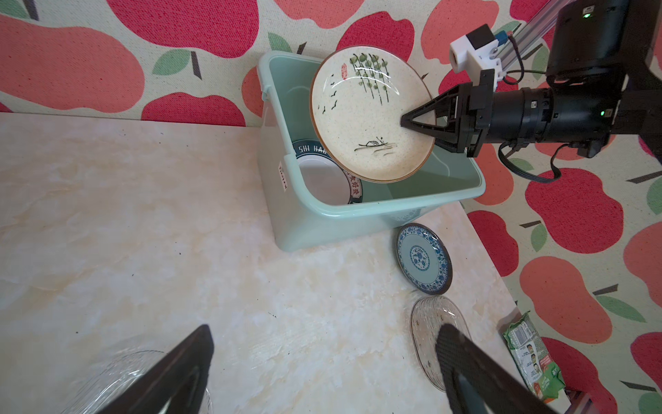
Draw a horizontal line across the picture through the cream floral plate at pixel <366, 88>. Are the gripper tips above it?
No.
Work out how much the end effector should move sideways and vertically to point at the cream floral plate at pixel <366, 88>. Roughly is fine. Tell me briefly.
I'd say 6 centimeters to the right and 8 centimeters up.
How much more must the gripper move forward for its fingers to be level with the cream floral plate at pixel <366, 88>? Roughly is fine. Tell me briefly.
30 centimeters along the approach axis.
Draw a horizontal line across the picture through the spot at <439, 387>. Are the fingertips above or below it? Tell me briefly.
In the picture, the fingertips are above the spot at <439, 387>.
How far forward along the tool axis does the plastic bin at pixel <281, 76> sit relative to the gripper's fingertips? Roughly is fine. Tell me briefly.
34 centimeters or so.
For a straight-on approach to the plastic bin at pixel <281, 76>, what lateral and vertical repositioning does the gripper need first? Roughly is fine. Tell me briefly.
6 centimeters to the left and 9 centimeters up, roughly.
